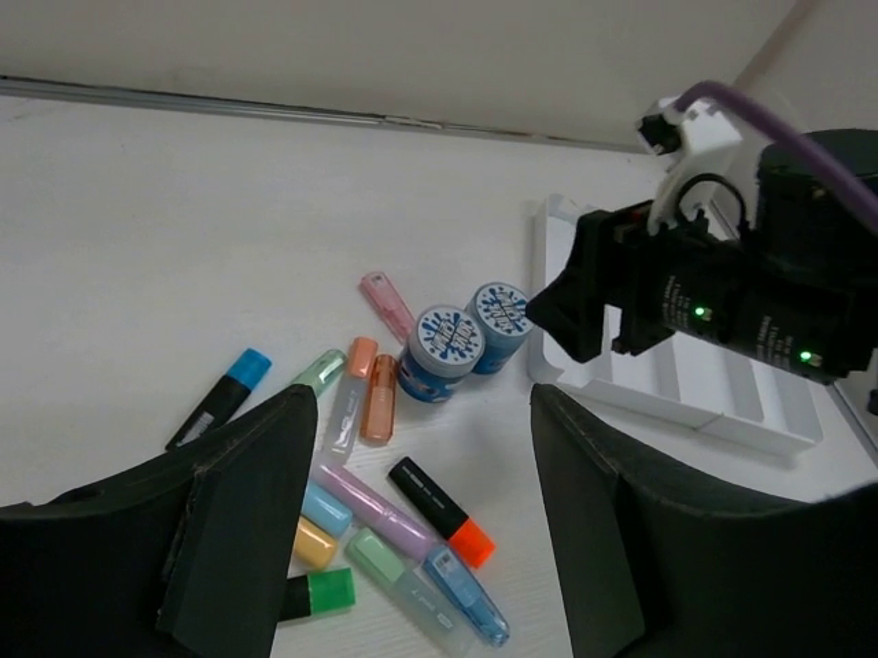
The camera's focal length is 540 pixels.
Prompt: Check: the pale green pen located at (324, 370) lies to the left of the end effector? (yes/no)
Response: Yes

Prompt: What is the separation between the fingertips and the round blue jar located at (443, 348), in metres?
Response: 0.296 metres

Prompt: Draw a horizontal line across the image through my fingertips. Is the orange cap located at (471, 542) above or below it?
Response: Below

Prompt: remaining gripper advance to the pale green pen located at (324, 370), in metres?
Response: 0.190 metres

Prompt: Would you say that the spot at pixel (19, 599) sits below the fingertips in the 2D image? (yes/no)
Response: Yes

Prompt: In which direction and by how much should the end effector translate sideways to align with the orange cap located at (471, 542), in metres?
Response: 0.028 metres to the right

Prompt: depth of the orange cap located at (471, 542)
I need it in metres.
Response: 0.421 metres

